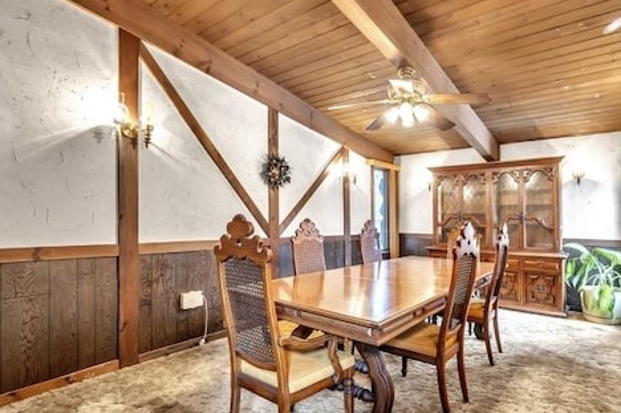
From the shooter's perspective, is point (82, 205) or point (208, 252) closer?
point (82, 205)

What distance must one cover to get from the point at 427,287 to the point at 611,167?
12.3ft

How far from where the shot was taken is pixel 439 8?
2639mm

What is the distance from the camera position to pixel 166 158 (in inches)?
137

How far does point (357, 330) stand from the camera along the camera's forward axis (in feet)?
5.28

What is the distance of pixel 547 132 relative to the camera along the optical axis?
4508 mm

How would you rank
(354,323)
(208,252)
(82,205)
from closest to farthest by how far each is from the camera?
1. (354,323)
2. (82,205)
3. (208,252)

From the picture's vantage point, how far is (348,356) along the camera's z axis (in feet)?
6.20

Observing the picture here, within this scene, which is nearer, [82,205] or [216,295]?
[82,205]

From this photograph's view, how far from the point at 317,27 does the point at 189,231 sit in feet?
7.34

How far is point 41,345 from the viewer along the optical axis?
2.72 meters

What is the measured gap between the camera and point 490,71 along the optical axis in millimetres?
3325

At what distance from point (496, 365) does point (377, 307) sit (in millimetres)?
1685

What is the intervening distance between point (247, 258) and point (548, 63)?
127 inches

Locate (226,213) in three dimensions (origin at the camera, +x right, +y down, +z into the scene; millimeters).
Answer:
(-880, 81, 3919)

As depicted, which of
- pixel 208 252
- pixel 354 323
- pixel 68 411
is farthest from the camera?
pixel 208 252

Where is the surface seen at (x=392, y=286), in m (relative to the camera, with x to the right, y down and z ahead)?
(0.55, 0.54, 2.33)

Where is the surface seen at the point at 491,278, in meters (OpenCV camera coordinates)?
(1.44, 0.57, 2.69)

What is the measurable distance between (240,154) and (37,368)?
249 cm

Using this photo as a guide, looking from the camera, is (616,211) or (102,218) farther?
(616,211)

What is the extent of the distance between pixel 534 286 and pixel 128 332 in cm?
448

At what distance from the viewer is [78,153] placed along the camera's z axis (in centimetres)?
296

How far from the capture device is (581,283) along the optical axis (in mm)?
4121
